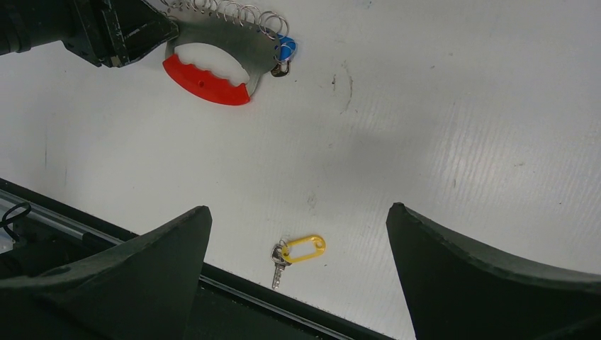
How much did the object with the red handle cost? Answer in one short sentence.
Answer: I can't tell its price from the photo.
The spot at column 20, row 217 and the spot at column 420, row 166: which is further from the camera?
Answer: The spot at column 20, row 217
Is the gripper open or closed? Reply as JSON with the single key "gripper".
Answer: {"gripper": "open"}
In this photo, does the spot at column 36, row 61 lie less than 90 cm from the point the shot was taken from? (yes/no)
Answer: Yes
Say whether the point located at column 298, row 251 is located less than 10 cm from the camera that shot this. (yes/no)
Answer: No
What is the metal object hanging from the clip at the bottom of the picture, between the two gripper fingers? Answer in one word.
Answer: Key
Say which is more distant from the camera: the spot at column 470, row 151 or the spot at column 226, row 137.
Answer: The spot at column 226, row 137
